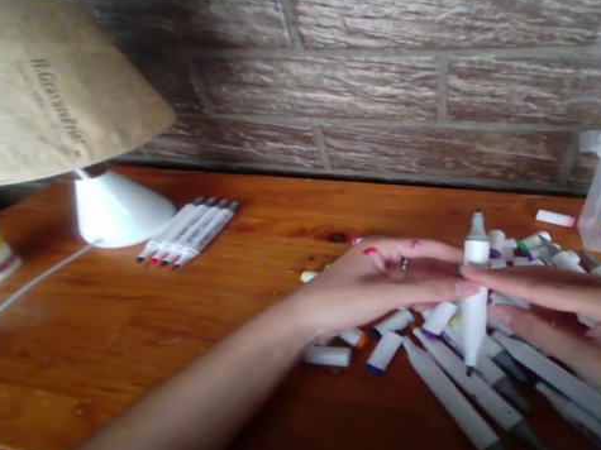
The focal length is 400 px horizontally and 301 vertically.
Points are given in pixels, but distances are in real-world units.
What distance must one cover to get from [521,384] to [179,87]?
54.5cm

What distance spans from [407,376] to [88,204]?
0.383 metres

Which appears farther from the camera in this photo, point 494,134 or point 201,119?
point 201,119

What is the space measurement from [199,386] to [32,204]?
1.643 ft

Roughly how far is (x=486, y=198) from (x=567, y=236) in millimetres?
111

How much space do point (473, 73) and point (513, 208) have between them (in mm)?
208

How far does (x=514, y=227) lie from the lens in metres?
0.411

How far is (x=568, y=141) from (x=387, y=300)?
31.8cm

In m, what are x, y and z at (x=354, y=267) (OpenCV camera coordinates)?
(0.038, 0.037, 0.281)

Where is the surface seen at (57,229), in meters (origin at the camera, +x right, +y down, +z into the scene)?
(-0.287, -0.001, 0.571)

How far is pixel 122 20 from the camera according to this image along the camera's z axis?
46.5 centimetres

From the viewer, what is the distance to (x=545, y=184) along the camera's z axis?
0.446 metres

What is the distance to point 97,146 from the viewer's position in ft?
1.141

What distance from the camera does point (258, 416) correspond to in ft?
0.971

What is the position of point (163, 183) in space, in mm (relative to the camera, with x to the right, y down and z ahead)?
(-182, -80, 597)

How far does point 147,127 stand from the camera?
375 mm

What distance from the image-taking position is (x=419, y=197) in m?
0.490

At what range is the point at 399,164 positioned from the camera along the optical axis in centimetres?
50.3

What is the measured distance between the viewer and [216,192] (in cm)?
55.9
